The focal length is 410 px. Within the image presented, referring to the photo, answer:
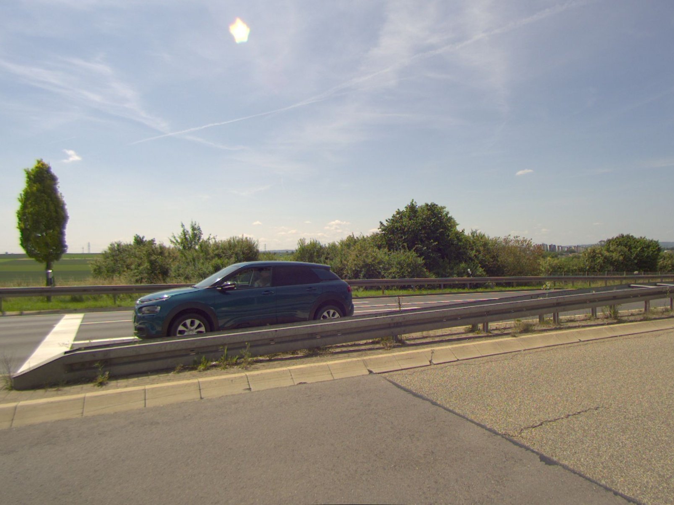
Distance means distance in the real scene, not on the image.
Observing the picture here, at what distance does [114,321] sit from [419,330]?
801 centimetres

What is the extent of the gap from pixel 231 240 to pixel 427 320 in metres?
20.9

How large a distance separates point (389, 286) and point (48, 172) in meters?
16.7

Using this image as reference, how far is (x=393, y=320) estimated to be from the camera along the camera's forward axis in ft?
21.1

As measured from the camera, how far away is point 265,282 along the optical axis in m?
7.75

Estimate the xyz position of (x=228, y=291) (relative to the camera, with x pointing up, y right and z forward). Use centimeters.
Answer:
(-65, -188, 737)

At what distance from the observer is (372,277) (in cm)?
2073

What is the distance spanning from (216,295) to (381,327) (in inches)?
117

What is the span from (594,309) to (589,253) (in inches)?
1893

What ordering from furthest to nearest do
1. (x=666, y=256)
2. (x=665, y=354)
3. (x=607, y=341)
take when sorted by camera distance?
(x=666, y=256) > (x=607, y=341) > (x=665, y=354)

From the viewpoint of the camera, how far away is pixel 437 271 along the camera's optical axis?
25.4 metres

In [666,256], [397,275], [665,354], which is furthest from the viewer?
[666,256]

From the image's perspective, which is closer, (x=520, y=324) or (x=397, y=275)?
(x=520, y=324)

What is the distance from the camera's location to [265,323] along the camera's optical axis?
586 centimetres

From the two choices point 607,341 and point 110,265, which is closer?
point 607,341

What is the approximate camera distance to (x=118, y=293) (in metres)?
19.1

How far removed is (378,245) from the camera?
96.2ft

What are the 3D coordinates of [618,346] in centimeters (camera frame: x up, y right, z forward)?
(-150, 467, 663)

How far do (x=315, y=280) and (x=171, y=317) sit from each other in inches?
105

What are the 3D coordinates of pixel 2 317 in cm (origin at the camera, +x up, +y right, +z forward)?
(-179, -955, 1241)

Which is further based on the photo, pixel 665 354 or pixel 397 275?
pixel 397 275

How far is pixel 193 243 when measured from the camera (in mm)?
25748

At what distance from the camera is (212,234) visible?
2925 centimetres
